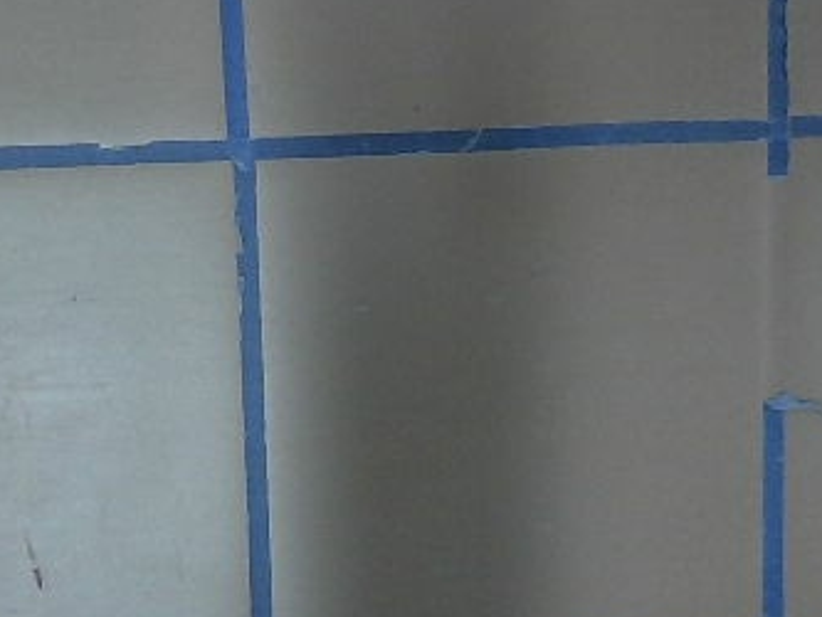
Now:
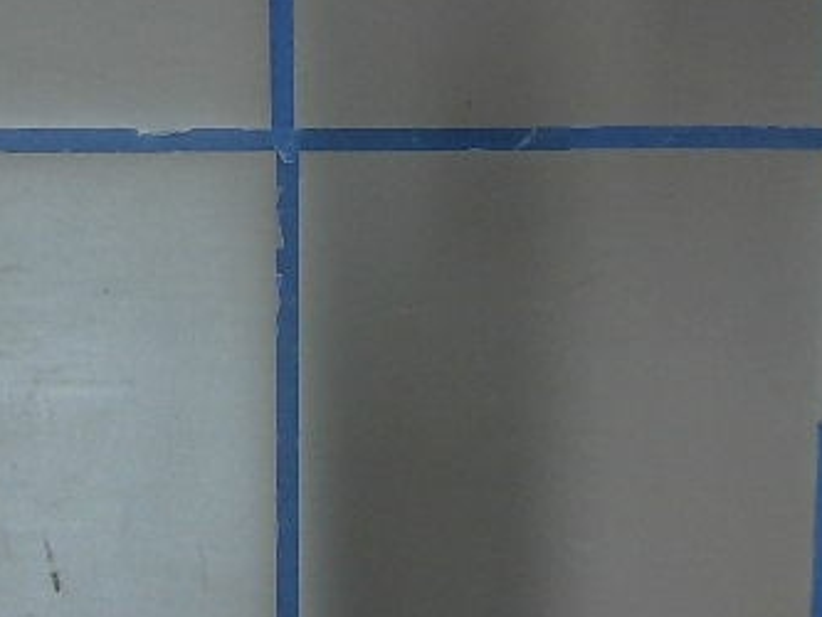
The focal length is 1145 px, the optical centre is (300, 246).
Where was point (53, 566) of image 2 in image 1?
[34, 563]
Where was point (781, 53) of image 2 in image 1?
[714, 49]
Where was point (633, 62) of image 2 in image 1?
[572, 63]
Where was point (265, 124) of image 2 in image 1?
[221, 135]
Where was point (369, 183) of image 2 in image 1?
[323, 188]
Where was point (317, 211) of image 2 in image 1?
[274, 215]
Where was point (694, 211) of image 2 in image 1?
[636, 203]
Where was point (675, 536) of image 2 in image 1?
[629, 515]
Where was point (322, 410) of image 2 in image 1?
[286, 406]
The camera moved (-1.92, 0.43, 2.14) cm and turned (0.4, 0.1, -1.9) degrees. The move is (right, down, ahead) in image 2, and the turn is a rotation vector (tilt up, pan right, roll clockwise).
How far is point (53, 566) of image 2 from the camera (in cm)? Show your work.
Match in image 1: (34, 563)
Lens distortion: small
Corrected for the turn = (34, 563) rotated by (-0.4, -0.1, 1.9) degrees = (21, 563)
Disparity in x = 21 − 53 = -32 px
Pixels from centre = 21 − 300 = -279 px
Depth = (focal length × move right − pixels from centre × move ahead) ÷ disparity = (1145 × (-1.92) − (-279) × 2.14) ÷ (-32) = (-2198.4 − (-597.06)) ÷ (-32) = -1601.34 ÷ (-32) = 50.0 cm
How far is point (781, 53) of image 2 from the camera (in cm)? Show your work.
Match in image 1: (714, 49)
Lens distortion: small
Corrected for the turn = (714, 49) rotated by (-0.4, -0.1, 1.9) degrees = (717, 71)
Disparity in x = 717 − 781 = -64 px
Pixels from centre = 717 − 300 = 417 px
Depth = (focal length × move right − pixels from centre × move ahead) ÷ disparity = (1145 × (-1.92) − 417 × 2.14) ÷ (-64) = (-2198.4 − 892.38) ÷ (-64) = -3090.78 ÷ (-64) = 48.3 cm
